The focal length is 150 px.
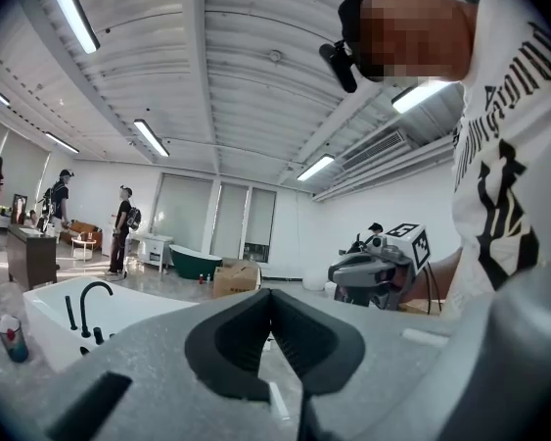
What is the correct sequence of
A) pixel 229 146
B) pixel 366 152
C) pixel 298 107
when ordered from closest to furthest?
1. pixel 298 107
2. pixel 366 152
3. pixel 229 146

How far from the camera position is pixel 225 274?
8.155ft

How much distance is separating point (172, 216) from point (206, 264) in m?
1.794

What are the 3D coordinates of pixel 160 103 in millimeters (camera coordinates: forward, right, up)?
(1519, -1749, 1792)

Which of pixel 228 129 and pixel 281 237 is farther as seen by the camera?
pixel 281 237

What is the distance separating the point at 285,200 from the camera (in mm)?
4531

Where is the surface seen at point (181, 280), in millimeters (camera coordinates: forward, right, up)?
(2785, -2052, -1338)

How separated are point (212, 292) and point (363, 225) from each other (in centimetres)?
345.8

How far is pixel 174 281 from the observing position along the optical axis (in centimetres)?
264.8

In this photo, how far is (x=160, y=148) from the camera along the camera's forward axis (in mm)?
2239

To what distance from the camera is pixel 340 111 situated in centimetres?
154.0

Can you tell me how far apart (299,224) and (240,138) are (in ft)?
9.889

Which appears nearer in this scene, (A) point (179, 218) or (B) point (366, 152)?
(B) point (366, 152)

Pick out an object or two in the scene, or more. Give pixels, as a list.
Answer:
- tub (55, 313)
- red-and-blue can (11, 338)

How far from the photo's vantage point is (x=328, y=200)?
4.622 meters

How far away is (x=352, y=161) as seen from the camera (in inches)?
97.89

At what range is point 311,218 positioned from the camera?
15.444 feet

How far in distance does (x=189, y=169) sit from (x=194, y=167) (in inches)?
6.39
